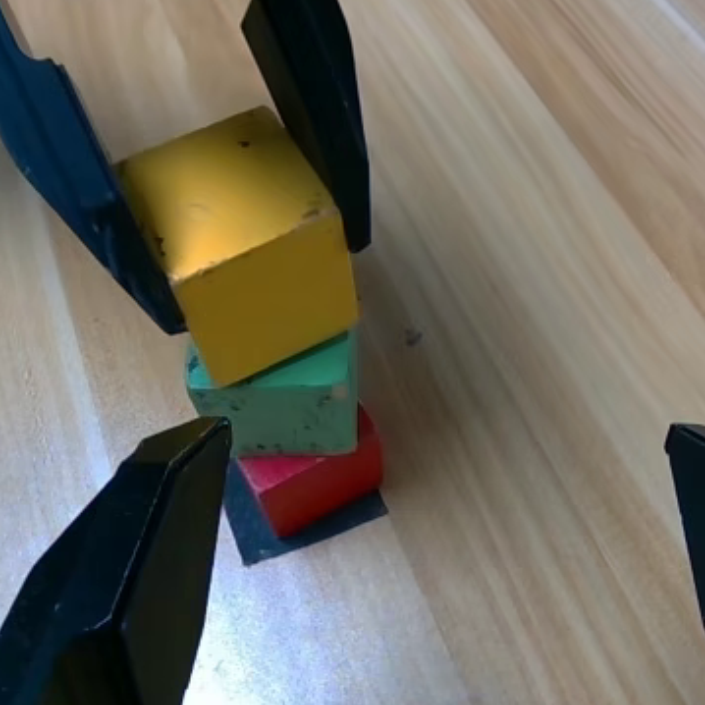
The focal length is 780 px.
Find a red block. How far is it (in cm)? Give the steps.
Location: (297, 489)
Edge pixels: (259, 499), (377, 441)
Size in pixels = sqrt((377 - 259)**2 + (499 - 441)**2) = 131 px
Physical size ~ 3.8 cm
Depth = focal length * physical size / size in pixels = 780 * 3.8 / 131 = 22.6 cm
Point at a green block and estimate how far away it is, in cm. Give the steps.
Location: (297, 409)
Edge pixels: (193, 400), (356, 393)
Size in pixels = sqrt((356 - 193)**2 + (400 - 393)**2) = 163 px
Physical size ~ 4.1 cm
Depth = focal length * physical size / size in pixels = 780 * 4.1 / 163 = 19.6 cm
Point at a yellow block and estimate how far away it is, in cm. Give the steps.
Location: (244, 222)
Edge pixels: (168, 276), (331, 201)
Size in pixels = sqrt((331 - 168)**2 + (276 - 201)**2) = 179 px
Physical size ~ 3.9 cm
Depth = focal length * physical size / size in pixels = 780 * 3.9 / 179 = 17.0 cm
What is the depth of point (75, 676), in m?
0.077
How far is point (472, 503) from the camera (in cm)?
25.3
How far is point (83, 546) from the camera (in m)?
0.088
